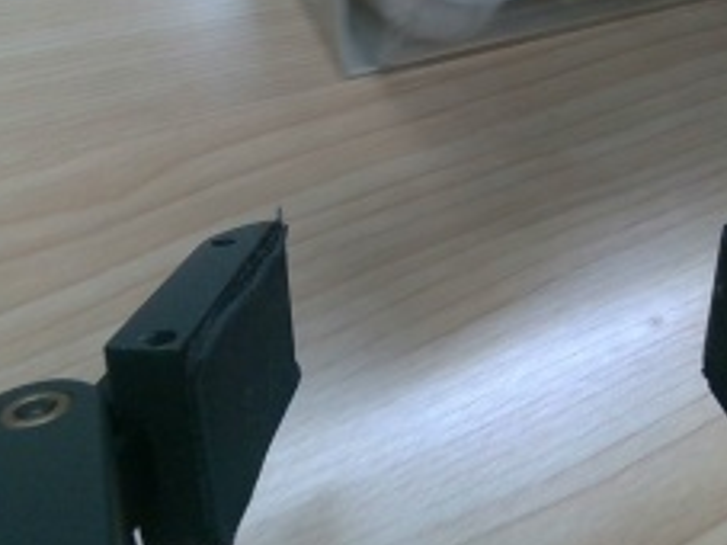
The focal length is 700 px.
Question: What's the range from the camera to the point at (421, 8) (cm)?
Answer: 18.1

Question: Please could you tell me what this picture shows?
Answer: It shows an open black gripper above a pale wood-grain surface, with part of a see-through or greyish container at the top edge.

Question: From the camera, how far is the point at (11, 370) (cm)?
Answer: 15.9

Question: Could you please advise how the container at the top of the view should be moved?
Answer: Gently, keeping it level.

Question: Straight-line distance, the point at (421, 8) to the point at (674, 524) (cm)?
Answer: 13.8

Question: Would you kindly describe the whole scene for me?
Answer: Two black gripper fingers reach in from the left and right sides over a light wood-grain surface, with nothing held between them. At the top edge, part of a clear or greyish container with something whitish inside is visible. A bright patch of light falls on the surface towards the right, and the image is somewhat blurry.

